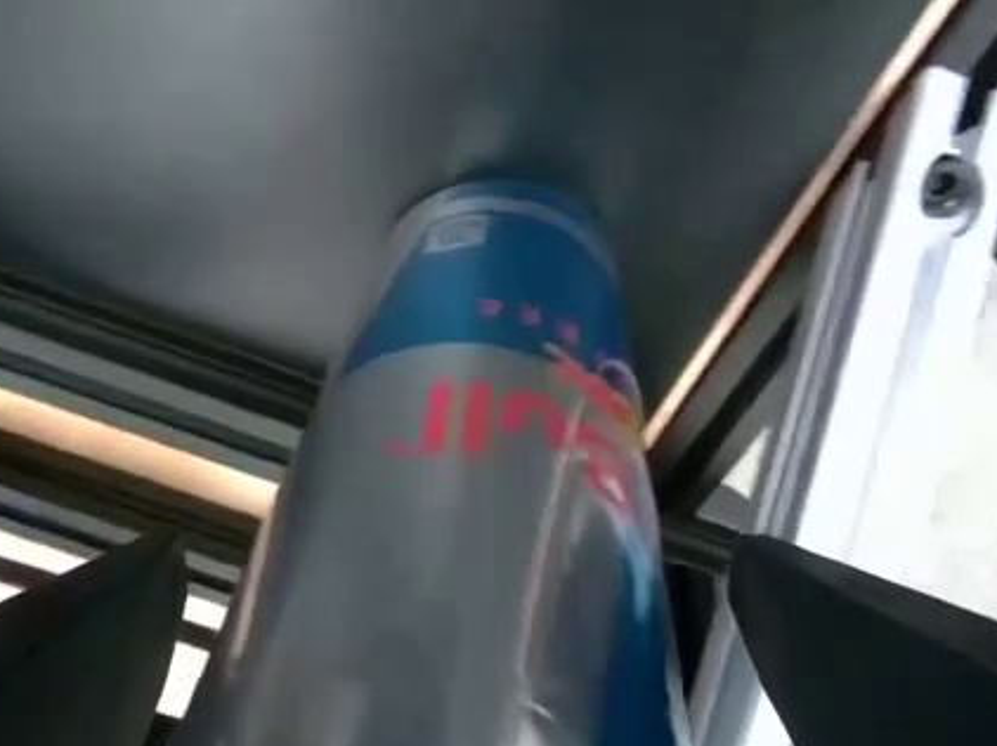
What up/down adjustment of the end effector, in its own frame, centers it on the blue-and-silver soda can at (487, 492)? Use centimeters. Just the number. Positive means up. 2.0
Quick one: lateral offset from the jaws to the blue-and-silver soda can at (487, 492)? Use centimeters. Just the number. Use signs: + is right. 0.1
